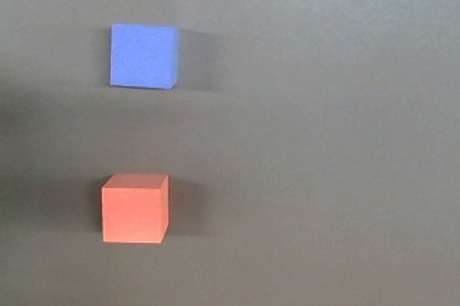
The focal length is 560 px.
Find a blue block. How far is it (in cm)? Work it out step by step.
Location: (145, 51)
Endpoints: (112, 55), (178, 58)
Span in the image = √((178 − 112)² + (58 − 55)²) = 66 px
True span ≈ 6.5 cm
Depth = focal length × true span / span in the image = 560 × 6.5 / 66 = 55.2 cm
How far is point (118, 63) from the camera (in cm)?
54.8
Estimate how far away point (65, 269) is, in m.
0.667
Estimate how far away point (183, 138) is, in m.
0.629
